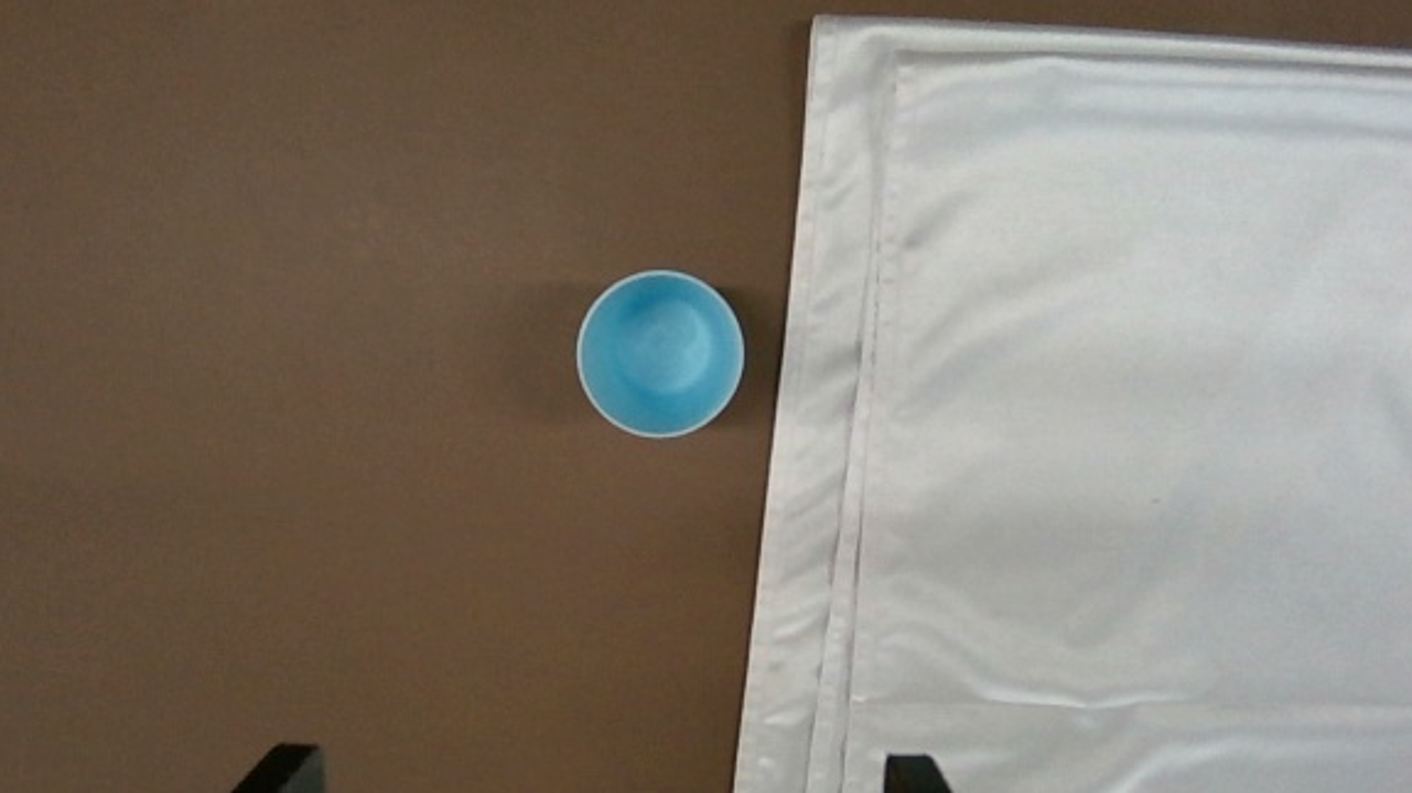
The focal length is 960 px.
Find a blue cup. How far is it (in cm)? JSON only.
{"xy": [661, 347], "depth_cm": 51.4}
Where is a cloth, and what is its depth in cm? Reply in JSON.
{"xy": [1103, 536], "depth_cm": 52.8}
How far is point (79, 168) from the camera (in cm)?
51.0
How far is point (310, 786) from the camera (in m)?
0.145
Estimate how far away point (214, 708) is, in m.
0.551
